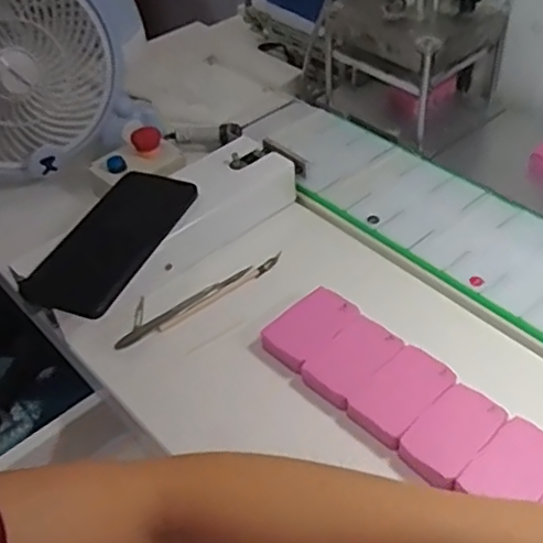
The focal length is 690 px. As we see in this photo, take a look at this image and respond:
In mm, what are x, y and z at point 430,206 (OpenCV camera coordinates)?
(147, -60, 635)

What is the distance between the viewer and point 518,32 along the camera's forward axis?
2.392 feet

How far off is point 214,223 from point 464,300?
0.738 feet

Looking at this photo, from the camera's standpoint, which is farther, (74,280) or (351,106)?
(351,106)

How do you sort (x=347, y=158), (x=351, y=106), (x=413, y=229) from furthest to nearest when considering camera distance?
(x=351, y=106) > (x=347, y=158) > (x=413, y=229)

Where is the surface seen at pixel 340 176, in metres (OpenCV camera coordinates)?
(0.068, -0.093, 0.678)

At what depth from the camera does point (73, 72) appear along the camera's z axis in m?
0.671

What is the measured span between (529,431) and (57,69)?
0.518 metres

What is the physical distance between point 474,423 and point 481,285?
5.49 inches

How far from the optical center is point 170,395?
22.06 inches

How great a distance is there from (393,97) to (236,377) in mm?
417

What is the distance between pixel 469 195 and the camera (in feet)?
2.121

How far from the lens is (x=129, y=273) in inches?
21.24

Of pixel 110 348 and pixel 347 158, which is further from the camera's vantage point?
pixel 347 158

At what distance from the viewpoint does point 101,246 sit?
1.870 ft

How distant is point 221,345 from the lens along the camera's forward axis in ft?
1.823

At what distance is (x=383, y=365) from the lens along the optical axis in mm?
506

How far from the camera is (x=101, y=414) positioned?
570 mm

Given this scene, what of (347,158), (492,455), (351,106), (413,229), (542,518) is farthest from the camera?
(351,106)

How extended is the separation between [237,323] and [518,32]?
445 mm

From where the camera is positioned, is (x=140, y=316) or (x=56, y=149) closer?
(x=140, y=316)

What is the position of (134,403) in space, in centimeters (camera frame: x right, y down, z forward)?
(-11.1, 10.8, 56.4)

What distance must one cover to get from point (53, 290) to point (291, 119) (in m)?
0.362
